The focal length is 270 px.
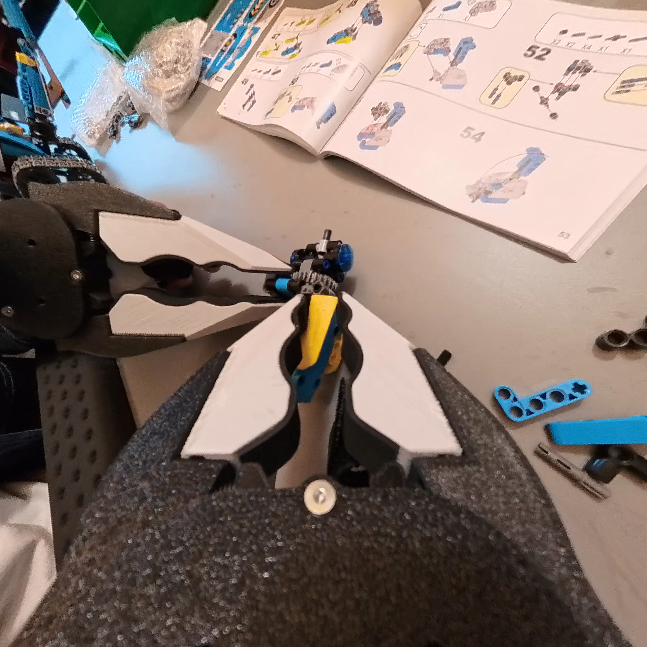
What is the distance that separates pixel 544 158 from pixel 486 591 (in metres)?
0.184

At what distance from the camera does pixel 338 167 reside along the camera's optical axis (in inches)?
8.15

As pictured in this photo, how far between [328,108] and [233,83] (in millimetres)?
185

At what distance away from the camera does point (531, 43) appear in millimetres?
154

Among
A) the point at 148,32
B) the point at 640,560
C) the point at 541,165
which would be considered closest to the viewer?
the point at 640,560

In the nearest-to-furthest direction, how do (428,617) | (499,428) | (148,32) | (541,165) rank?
(428,617) < (499,428) < (541,165) < (148,32)

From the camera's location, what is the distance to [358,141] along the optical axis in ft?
0.612

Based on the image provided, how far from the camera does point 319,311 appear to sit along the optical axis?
13.6cm

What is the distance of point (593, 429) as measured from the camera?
101 millimetres

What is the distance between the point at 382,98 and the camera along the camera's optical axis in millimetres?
184

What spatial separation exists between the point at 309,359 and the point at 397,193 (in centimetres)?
12.5

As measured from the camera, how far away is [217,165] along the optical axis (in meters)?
0.285

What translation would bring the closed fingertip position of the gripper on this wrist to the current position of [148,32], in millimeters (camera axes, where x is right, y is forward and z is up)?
(-226, 199, 361)

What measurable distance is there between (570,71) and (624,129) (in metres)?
0.047

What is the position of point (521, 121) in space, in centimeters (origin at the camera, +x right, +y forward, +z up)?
(10.9, 14.9, 11.1)

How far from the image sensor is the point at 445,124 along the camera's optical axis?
0.543 feet

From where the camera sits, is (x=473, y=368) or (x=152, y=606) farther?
(x=473, y=368)

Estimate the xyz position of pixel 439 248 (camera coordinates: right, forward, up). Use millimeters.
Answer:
(67, 156, 43)

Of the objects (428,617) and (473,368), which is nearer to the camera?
(428,617)

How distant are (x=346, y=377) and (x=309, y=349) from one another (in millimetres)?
39

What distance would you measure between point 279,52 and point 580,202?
0.310 meters

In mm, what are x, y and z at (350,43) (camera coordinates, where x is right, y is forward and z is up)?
(21, 206, 212)

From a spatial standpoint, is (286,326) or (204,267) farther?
(204,267)

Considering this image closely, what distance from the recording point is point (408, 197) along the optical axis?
17.3cm

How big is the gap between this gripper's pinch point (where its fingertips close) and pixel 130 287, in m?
0.122

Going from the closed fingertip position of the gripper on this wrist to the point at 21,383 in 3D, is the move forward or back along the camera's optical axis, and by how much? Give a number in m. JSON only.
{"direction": "forward", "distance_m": 0.160}

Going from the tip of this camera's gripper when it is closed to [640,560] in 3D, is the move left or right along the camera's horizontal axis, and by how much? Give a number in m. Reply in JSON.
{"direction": "right", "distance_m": 0.112}
